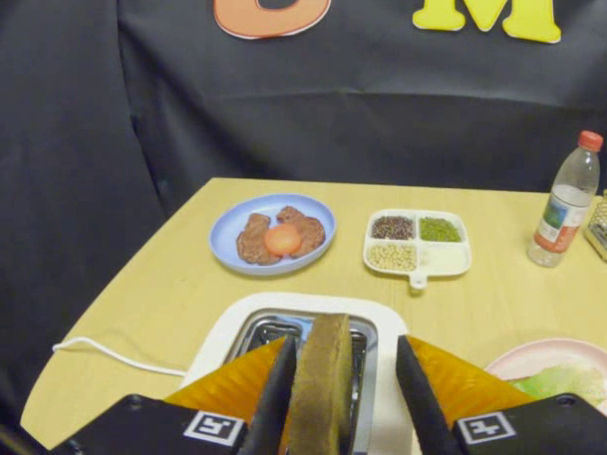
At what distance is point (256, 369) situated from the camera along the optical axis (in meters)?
0.115

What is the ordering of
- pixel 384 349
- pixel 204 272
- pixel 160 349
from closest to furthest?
pixel 384 349, pixel 160 349, pixel 204 272

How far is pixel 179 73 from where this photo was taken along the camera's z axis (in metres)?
0.634

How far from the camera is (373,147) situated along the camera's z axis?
0.704 metres

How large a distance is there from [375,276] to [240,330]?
0.921 feet

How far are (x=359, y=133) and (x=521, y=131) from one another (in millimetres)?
395

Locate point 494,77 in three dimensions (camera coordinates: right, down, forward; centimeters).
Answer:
(41.4, -38.2, 54.2)

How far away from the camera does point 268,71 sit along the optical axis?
632mm

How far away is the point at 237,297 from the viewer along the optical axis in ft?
1.330

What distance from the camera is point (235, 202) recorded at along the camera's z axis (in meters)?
0.619

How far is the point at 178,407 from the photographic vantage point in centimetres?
7.5

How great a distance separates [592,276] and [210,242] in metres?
0.590

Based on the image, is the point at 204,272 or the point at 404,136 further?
the point at 404,136

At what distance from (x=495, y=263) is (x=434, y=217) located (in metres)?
0.142

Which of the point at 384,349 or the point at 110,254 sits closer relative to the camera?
the point at 384,349

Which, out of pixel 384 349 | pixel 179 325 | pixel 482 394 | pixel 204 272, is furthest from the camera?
pixel 204 272

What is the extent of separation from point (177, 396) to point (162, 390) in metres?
0.260

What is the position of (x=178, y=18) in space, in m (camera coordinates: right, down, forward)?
(-0.324, -0.539, 0.550)

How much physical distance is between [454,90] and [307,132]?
353mm

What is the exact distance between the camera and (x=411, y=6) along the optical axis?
0.493m

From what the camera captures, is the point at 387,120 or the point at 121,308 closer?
the point at 121,308

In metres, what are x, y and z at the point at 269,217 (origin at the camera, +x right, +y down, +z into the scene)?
(-0.057, -0.018, 0.539)

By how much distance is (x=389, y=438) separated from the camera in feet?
0.361
